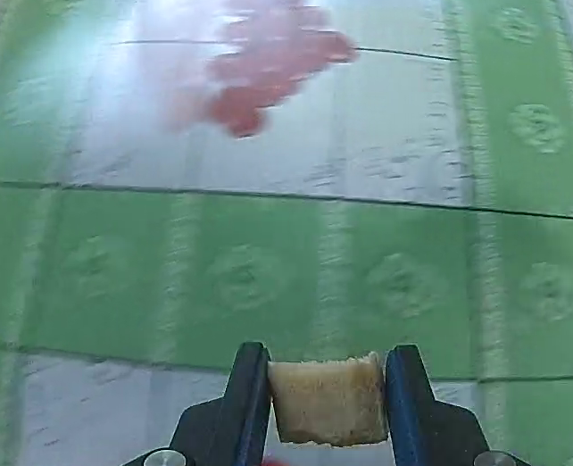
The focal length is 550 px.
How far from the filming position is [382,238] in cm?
17.8

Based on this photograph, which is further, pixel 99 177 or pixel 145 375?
pixel 99 177

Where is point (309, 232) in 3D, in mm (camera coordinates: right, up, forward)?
(7, 0, 178)

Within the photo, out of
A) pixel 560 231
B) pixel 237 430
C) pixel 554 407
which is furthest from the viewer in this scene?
pixel 560 231

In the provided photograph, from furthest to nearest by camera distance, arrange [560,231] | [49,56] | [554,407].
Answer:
1. [49,56]
2. [560,231]
3. [554,407]

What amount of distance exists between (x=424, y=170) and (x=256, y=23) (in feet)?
0.31

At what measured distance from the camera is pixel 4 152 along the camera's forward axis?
0.626ft

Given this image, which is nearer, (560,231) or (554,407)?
(554,407)

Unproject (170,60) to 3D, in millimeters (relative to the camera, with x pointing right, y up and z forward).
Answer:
(-47, 68, 208)

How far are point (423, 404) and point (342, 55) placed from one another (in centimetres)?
15.3

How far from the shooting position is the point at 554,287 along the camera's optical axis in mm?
172

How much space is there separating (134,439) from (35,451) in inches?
1.31

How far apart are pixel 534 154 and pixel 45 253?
0.18 metres

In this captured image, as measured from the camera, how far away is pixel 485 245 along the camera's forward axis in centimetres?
17.8

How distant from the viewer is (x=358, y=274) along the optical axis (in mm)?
172

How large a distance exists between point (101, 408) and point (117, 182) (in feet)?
0.25

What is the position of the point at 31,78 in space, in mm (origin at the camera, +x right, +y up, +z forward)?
(-106, 64, 205)

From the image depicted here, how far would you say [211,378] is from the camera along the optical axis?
0.16 meters

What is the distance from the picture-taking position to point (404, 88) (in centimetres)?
20.4

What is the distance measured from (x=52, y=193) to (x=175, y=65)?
6.9cm

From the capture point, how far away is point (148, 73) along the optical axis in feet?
0.67

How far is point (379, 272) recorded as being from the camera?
0.567 feet

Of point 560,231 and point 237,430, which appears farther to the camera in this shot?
point 560,231
